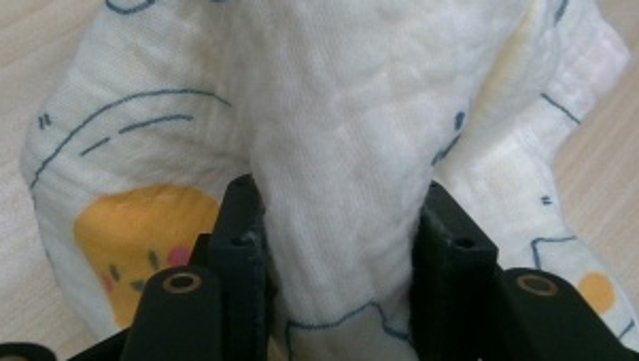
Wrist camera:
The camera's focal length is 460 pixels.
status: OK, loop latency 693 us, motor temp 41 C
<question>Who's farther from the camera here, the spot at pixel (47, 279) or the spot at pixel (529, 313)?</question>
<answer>the spot at pixel (47, 279)</answer>
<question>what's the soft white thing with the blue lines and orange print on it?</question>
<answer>a printed cloth</answer>
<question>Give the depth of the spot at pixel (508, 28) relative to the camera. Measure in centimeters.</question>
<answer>9.1 centimetres</answer>
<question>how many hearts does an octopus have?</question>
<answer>An octopus has three hearts.</answer>
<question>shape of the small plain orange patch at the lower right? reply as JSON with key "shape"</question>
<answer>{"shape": "circle"}</answer>
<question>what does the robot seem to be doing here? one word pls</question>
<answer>Grasping</answer>
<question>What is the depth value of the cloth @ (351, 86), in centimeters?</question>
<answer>7.8 centimetres</answer>
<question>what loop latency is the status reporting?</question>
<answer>The reported loop latency is 693 us.</answer>
